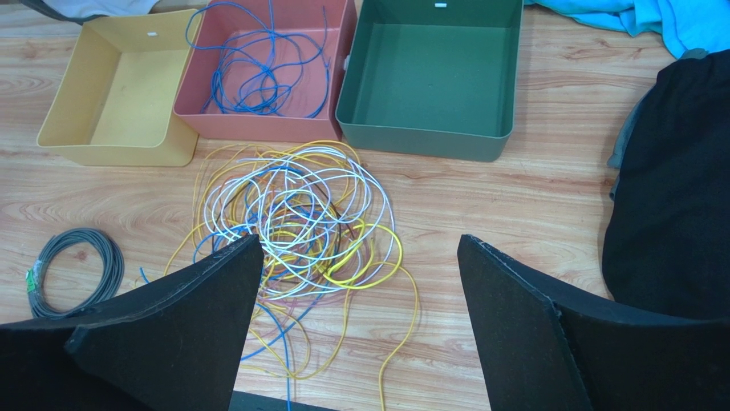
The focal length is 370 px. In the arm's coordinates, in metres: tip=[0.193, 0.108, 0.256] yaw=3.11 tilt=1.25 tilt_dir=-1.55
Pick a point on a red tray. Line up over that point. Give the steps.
Red tray: at (257, 127)
Spot straight below the gripper: (397, 306)
Offset right in the image: about -0.154 m
Offset up in the image: about 0.202 m
Image right, in the arm's axes = (cos(yaw), sin(yaw)) = (cos(3.11), sin(3.11)) = (-1.000, 0.032)
Image up, in the arm's axes = (-sin(yaw), cos(yaw)) = (-0.032, -1.000)
Move = offset right * image right + offset up * image up = -0.154 * (-1.000, 0.032) + 0.202 * (-0.032, -1.000) = (0.148, -0.207) m
Goal = tip + move = (0.193, 0.108) + (0.148, -0.207) = (0.341, -0.099) m
Length of the move = sqrt(0.148^2 + (-0.207)^2) = 0.254 m
Lined up before the move (within 0.02 m)? 0.254 >= 0.02, so no
